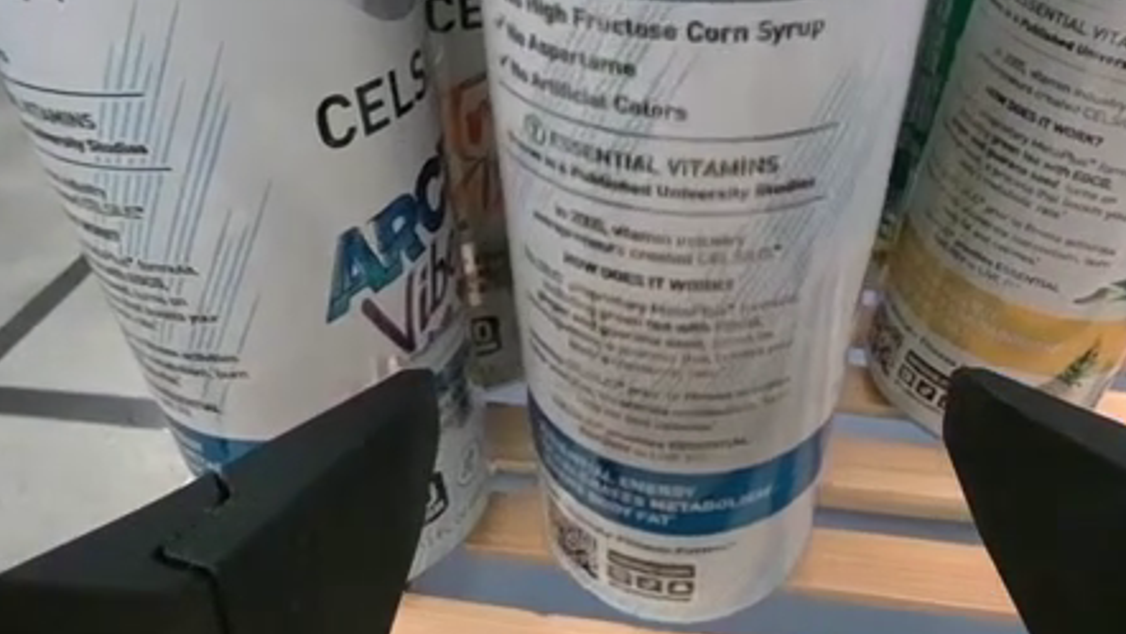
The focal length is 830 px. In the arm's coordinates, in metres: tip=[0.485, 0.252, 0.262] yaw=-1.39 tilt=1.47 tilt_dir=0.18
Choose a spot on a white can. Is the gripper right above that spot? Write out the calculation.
White can: pixel (684, 179)
Going straight down, the gripper lands at: (691, 405)
Offset right in the image ≈ -0.001 m
Offset up in the image ≈ 0.003 m
Image right, in the arm's axes = (cos(yaw), sin(yaw)) = (cos(-1.39), sin(-1.39)) = (0.180, -0.984)
Image up, in the arm's axes = (-sin(yaw), cos(yaw)) = (0.984, 0.180)
Move = offset right × image right + offset up × image up = -0.001 × (0.180, -0.984) + 0.003 × (0.984, 0.180) = (0.003, 0.002) m
Target = tip + move = (0.485, 0.252) + (0.003, 0.002) = (0.488, 0.254) m
Length of the move = √(0.003² + 0.002²) = 0.004 m
Lined up (within 0.02 m)? 0.004 < 0.02, so yes
